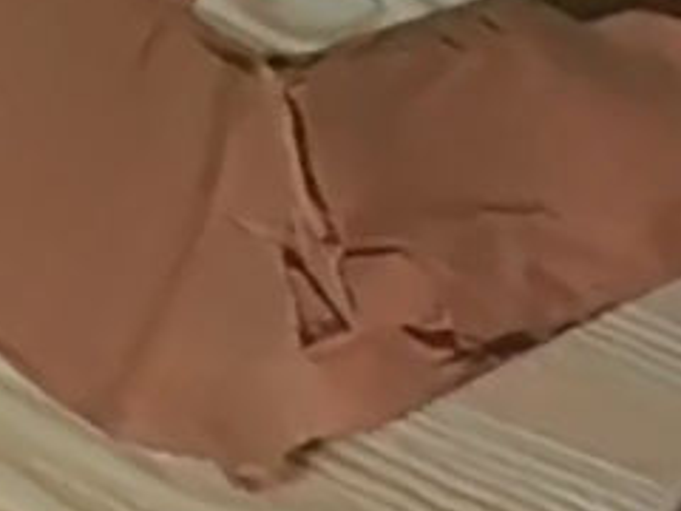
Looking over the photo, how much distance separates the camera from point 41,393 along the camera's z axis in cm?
41.5

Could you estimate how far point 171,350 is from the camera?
1.392ft

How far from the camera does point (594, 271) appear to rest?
1.458 feet

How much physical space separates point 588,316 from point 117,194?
0.126m

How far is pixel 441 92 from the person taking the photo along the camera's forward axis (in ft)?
1.631

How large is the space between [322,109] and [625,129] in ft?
0.271

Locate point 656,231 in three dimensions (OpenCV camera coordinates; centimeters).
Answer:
(7.9, -0.6, 45.2)

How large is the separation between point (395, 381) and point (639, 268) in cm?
7.0

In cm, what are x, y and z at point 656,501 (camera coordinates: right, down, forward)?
(6.9, 5.4, 39.5)

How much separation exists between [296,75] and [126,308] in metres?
0.095

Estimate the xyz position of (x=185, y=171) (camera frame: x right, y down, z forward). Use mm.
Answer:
(-41, -23, 468)

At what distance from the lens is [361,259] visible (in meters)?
0.447

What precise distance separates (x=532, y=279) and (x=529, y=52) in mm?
92

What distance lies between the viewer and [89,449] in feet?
1.321

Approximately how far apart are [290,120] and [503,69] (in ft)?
0.231

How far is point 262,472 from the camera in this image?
0.390 meters

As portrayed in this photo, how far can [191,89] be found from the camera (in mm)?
492

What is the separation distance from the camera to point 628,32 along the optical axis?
0.517 meters
